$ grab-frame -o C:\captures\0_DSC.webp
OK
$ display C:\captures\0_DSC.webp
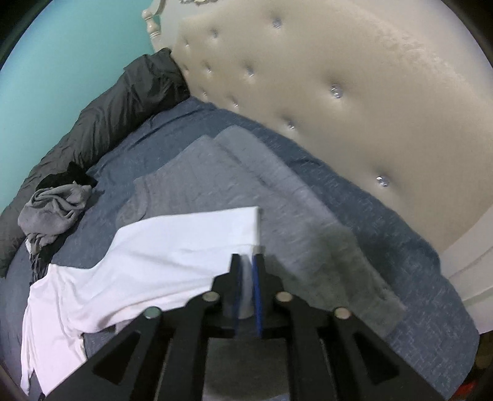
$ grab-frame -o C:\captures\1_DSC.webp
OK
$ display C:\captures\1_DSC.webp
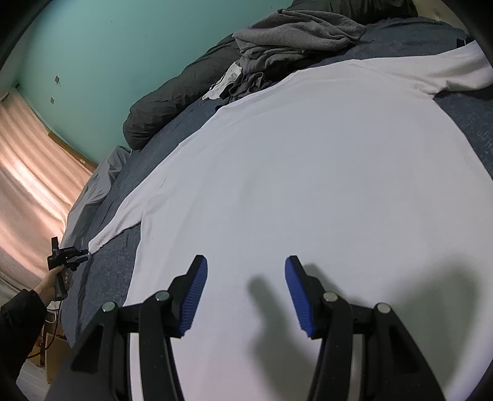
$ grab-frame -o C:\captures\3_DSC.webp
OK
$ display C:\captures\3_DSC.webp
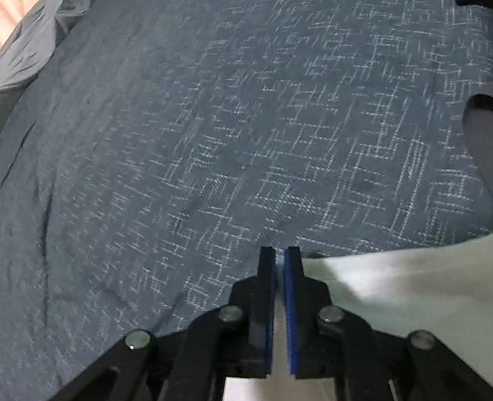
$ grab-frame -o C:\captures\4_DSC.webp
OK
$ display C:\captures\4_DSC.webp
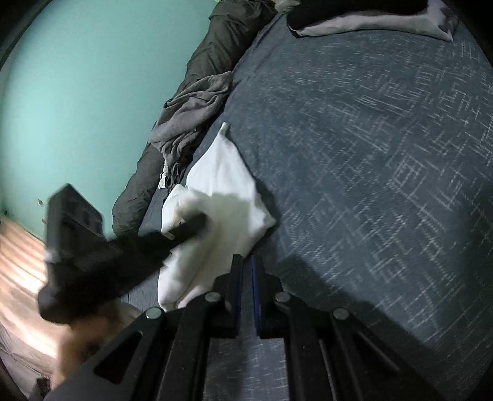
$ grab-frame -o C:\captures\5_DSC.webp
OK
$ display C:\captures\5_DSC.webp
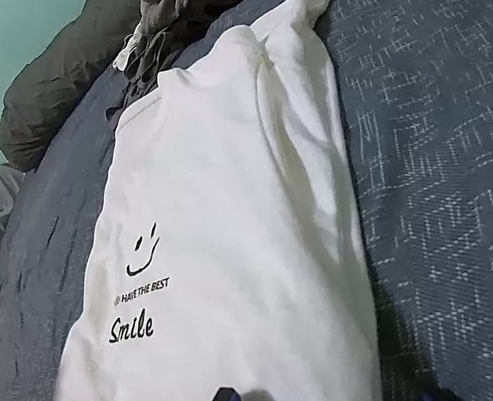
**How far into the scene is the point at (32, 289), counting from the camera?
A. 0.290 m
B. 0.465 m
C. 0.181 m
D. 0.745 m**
B. 0.465 m

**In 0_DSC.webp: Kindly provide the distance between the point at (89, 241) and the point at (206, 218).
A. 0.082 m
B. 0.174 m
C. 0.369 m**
C. 0.369 m

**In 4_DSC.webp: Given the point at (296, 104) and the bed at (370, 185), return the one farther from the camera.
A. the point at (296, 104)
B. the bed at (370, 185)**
A. the point at (296, 104)

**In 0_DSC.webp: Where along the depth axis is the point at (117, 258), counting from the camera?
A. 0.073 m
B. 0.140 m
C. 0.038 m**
B. 0.140 m

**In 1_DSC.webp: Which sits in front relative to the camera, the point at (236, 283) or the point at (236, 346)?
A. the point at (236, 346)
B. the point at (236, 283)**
A. the point at (236, 346)

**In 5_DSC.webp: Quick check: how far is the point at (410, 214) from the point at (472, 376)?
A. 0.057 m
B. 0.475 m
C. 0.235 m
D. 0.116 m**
A. 0.057 m

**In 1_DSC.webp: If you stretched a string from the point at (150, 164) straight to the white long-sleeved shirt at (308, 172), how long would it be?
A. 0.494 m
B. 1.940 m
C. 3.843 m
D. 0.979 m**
A. 0.494 m

